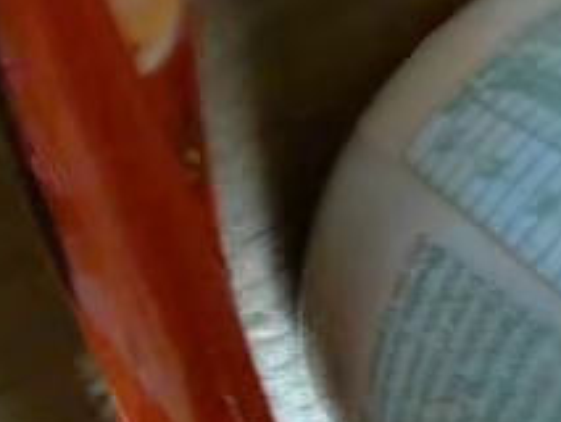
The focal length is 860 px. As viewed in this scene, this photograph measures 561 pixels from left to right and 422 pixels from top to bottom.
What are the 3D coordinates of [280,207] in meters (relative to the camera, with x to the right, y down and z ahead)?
(0.000, 0.000, 0.086)

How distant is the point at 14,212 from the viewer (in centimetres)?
7.7

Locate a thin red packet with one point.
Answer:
[109,201]

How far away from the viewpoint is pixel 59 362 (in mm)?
85

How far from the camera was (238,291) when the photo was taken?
3.51 inches

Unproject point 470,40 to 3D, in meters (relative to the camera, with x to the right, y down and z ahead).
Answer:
(0.016, -0.015, 0.079)

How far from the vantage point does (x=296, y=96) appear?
8.2cm

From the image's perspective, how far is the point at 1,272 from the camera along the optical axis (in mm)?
79

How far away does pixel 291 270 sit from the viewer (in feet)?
0.29

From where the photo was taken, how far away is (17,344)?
8.3cm

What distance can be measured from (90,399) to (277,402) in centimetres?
2.2

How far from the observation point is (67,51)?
0.06 metres
